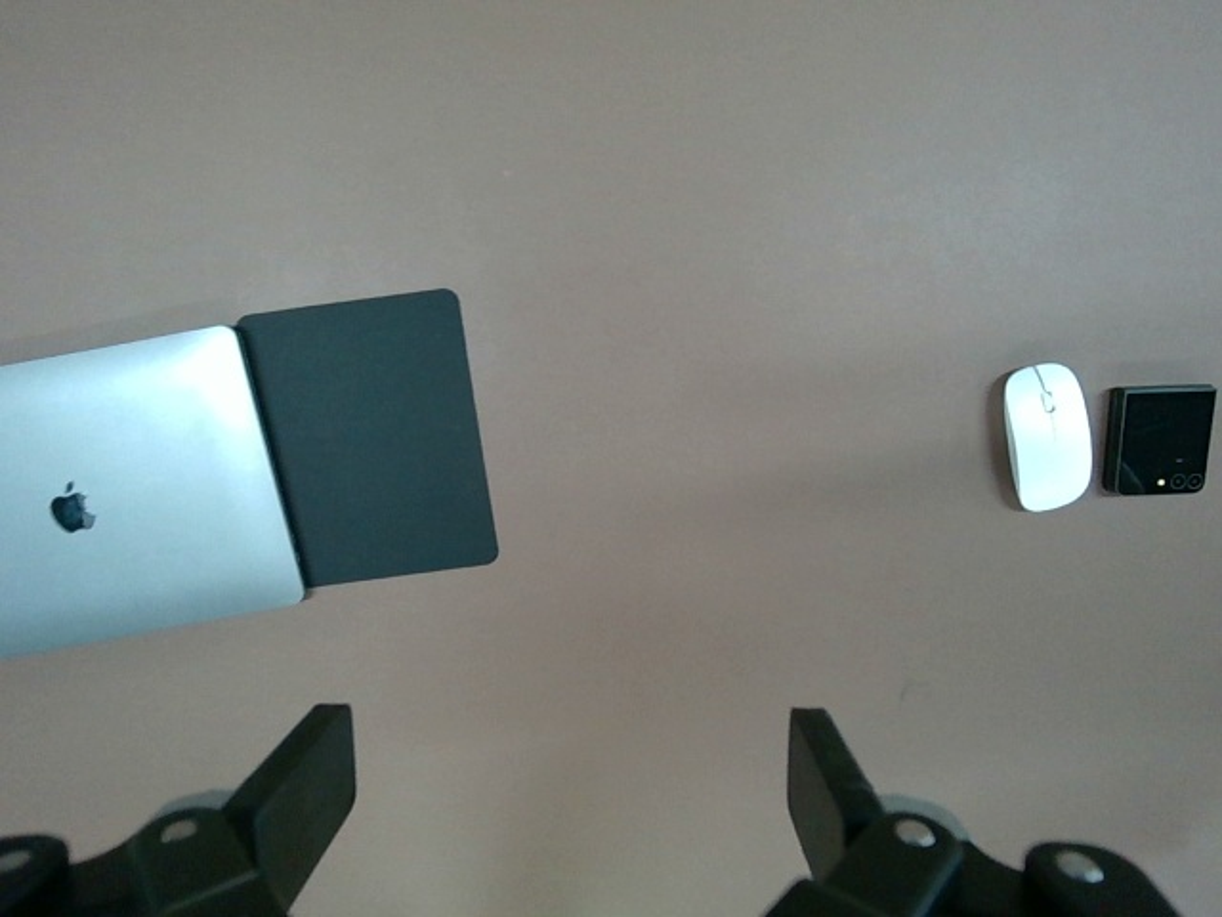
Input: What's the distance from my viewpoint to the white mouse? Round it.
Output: approx. 55 cm
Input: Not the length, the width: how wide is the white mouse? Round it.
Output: approx. 6 cm
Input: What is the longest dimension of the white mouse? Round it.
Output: approx. 11 cm
